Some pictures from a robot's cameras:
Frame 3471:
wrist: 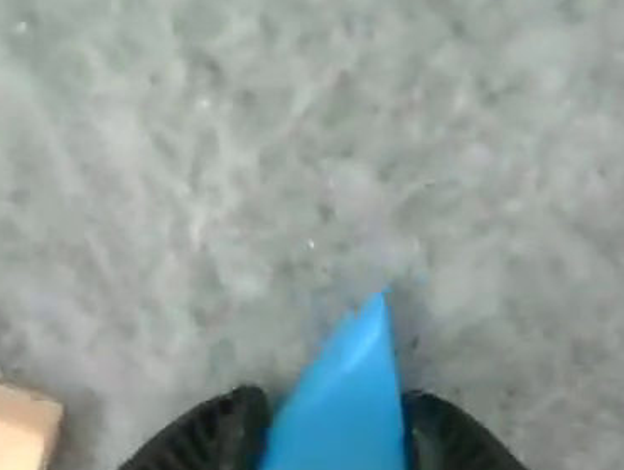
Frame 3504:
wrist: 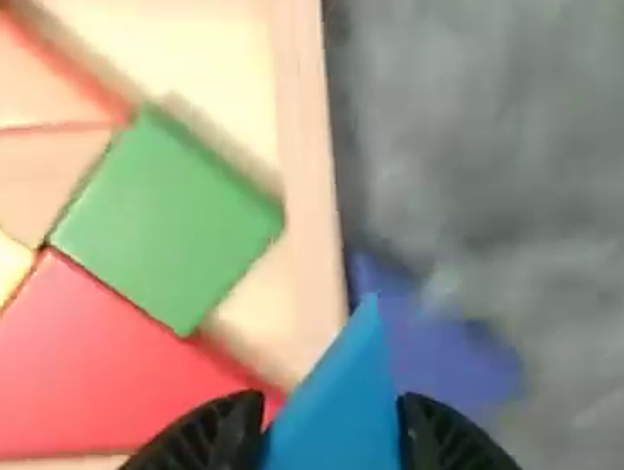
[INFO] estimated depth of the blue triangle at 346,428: 5 in
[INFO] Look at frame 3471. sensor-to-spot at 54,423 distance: 5 in
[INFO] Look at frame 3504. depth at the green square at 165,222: 7 in
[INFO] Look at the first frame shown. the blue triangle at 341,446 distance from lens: 5 in
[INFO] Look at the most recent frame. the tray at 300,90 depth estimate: 6 in
